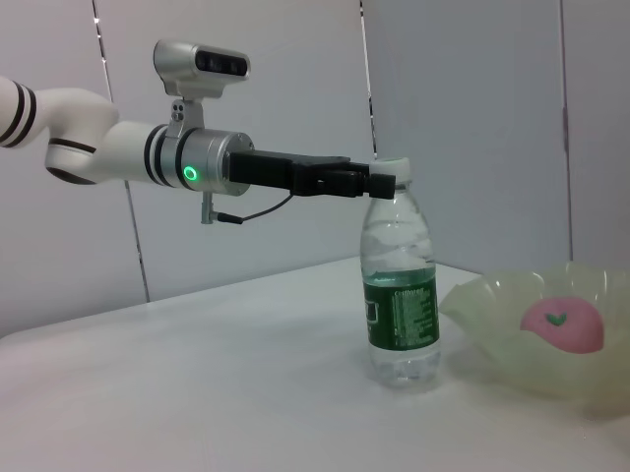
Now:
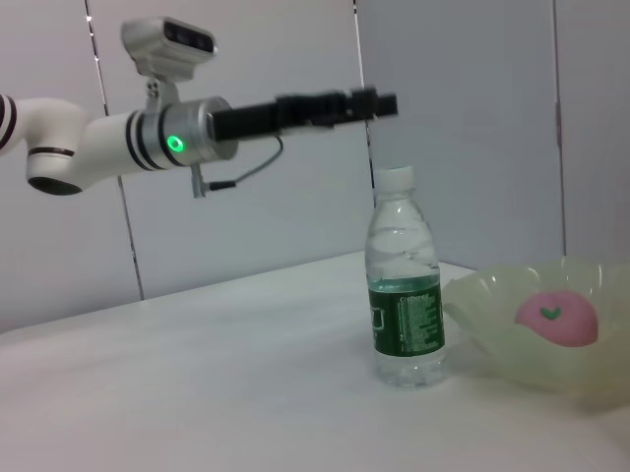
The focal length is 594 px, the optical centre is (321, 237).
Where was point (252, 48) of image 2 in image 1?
[259, 51]
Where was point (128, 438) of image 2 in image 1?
[132, 440]
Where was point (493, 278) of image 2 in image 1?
[498, 283]
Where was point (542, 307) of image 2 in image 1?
[548, 313]
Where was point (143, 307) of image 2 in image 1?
[150, 309]
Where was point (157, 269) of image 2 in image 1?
[163, 272]
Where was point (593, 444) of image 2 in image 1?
[597, 452]
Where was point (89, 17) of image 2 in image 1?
[97, 19]
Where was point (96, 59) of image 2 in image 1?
[104, 62]
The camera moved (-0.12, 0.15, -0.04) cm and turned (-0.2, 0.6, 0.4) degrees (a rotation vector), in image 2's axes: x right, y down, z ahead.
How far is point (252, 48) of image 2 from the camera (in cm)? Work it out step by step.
Same point in image 1: (259, 51)
Lens distortion: small
Corrected for the turn = (259, 51) rotated by (0.2, -0.6, -0.4) degrees = (251, 49)
Parallax in x = 251 − 252 = -1 px, too small to triangulate
Depth by eye ≈ 89.9 cm
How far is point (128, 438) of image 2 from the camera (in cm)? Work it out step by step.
Same point in image 1: (132, 440)
Lens distortion: small
Corrected for the turn = (132, 440) rotated by (0.2, -0.6, -0.4) degrees = (127, 440)
Parallax in y = 440 − 438 = 2 px, too small to triangulate
Depth by eye ≈ 46.5 cm
